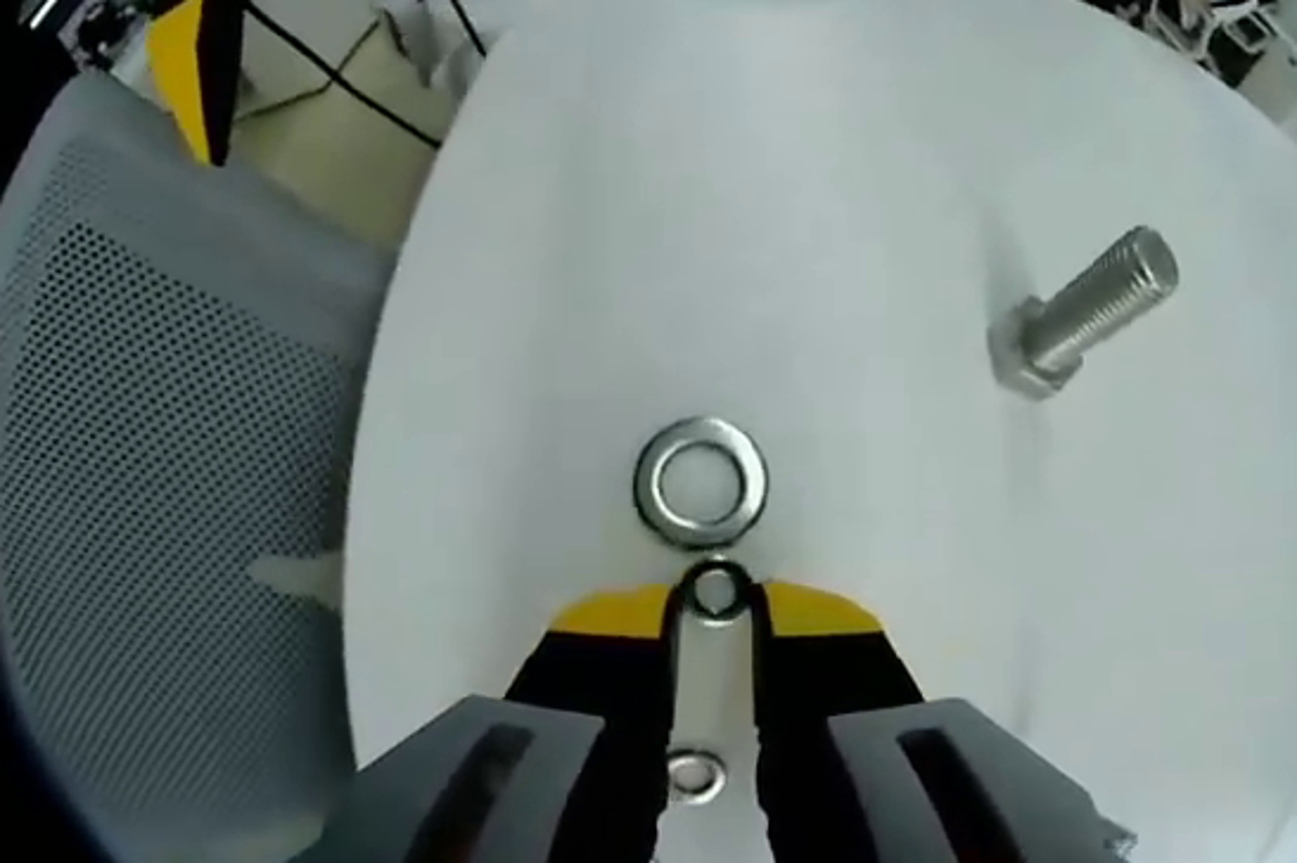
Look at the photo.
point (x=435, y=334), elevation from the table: 0.0 cm
